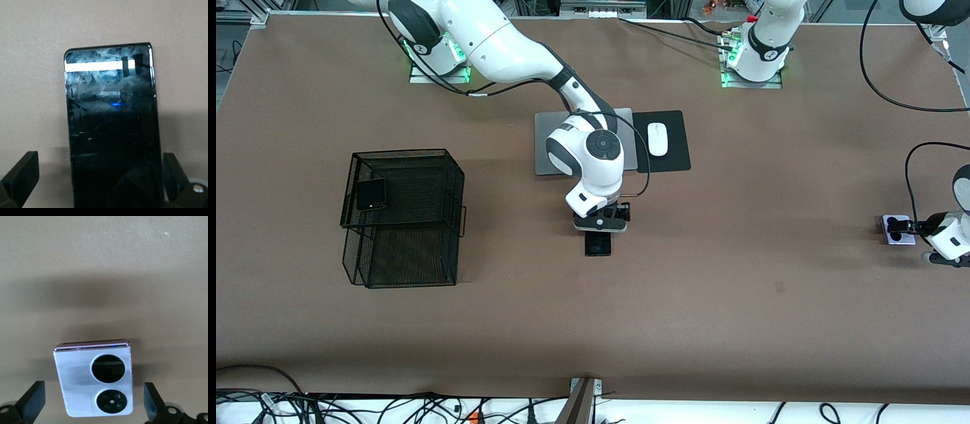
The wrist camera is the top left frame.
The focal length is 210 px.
* **in-plane offset from the gripper axis to the long black phone at pixel [112, 129]:** Right: 0.7 cm and up: 2.0 cm
* **fingertip plane to the long black phone at pixel [112, 129]:** 0.9 cm
